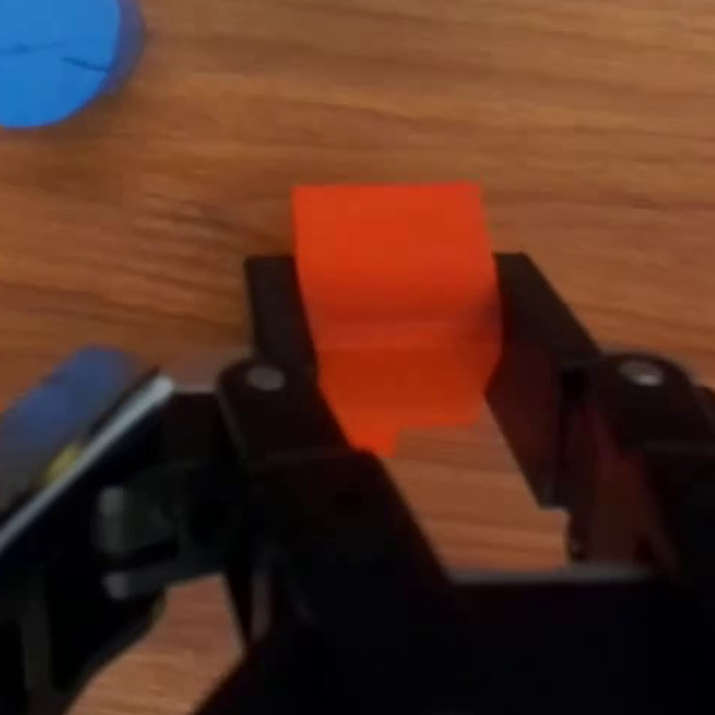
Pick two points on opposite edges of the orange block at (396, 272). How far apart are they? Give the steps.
Real size ≈ 3.9 cm
Edges: (383, 185), (419, 426)
Size in the image = √((419 - 383)² + (426 - 185)²) = 244 px
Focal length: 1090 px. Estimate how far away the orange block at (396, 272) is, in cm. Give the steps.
Depth = focal length · real size / size in the image = 1090 · 3.9 / 244 = 17.4 cm
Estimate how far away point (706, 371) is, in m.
0.24
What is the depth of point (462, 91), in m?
0.23
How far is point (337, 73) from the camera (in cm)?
22.8
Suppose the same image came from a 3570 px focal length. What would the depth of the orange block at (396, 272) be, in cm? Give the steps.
Depth = focal length · real size / size in the image = 3570 · 3.9 / 244 = 57.1 cm
